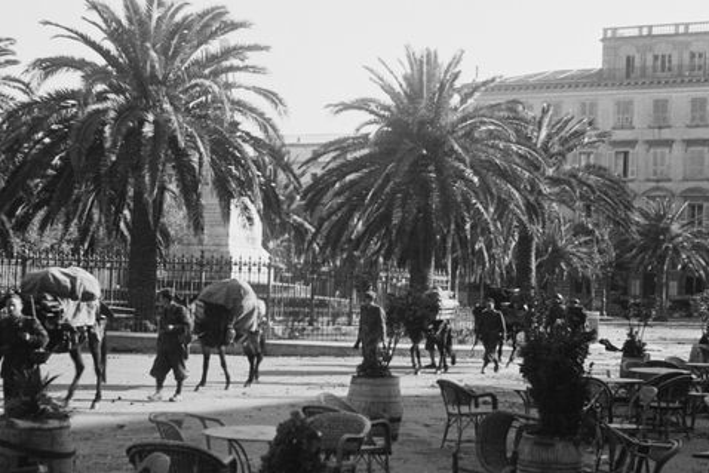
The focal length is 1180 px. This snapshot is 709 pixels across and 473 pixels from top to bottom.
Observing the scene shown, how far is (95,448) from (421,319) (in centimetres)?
659

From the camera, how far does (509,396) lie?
59.5ft

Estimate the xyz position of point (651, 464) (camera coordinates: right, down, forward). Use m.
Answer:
(2.99, 2.30, 11.96)

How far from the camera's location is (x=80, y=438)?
1226 cm

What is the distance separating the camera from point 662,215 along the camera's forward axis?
65.9 meters

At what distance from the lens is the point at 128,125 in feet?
77.1

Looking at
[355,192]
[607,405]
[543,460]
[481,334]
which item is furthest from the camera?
[355,192]

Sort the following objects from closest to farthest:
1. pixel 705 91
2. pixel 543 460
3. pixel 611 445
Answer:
pixel 543 460 < pixel 611 445 < pixel 705 91

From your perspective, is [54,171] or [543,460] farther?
[54,171]

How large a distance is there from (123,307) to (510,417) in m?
18.3

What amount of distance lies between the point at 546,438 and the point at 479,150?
18.7m

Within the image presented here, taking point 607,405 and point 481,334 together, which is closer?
point 607,405

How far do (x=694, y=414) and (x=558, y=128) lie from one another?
85.0ft

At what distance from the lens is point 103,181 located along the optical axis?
2368 cm

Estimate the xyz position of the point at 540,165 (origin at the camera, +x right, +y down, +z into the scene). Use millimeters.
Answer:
(4492, -1719, 28646)

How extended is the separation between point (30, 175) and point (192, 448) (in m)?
17.9

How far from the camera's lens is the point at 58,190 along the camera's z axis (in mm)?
24282

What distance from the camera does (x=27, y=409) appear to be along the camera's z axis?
8.59 metres

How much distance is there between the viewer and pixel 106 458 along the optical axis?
11.0m

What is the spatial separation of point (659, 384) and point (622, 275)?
62.3m

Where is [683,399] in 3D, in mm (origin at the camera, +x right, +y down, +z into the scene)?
(3780, 1878, 13697)

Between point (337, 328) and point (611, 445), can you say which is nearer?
point (611, 445)

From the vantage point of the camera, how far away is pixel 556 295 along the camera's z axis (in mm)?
23855
